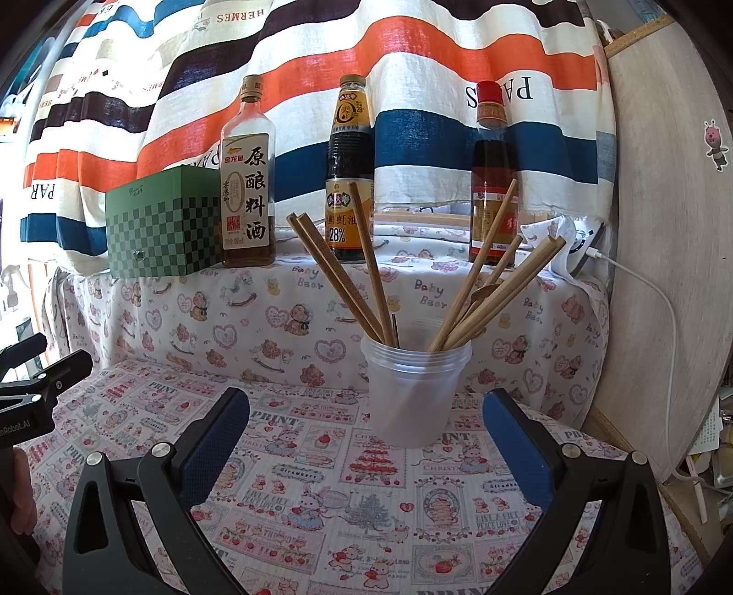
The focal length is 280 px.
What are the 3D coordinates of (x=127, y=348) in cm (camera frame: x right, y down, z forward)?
(-40.6, 6.7, 34.4)

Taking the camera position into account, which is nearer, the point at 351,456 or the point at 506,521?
the point at 506,521

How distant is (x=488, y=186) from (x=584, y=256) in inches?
6.25

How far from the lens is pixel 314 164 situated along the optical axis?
0.331 m

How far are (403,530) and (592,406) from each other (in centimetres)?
31.1

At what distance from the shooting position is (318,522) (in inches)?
6.15

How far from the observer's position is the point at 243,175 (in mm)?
281

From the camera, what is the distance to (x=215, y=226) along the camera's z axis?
1.072ft

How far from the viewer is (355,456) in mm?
228

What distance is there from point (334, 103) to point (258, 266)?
238 mm

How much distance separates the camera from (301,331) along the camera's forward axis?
0.318 meters

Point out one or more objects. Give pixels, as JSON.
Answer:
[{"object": "white cable", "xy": [673, 332]}, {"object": "wooden board", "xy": [664, 229]}, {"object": "clear plastic cup", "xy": [414, 393]}, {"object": "wooden spoon", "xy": [485, 293]}]

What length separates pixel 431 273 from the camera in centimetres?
29.1

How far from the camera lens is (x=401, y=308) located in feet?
0.988

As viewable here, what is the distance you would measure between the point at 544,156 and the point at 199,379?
0.533 meters

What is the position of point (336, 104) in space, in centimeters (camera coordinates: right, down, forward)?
(-4.0, -27.0, 29.8)

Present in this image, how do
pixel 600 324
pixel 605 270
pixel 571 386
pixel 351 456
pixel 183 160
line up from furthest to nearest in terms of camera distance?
pixel 183 160, pixel 571 386, pixel 605 270, pixel 600 324, pixel 351 456

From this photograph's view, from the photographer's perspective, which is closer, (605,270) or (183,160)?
(605,270)
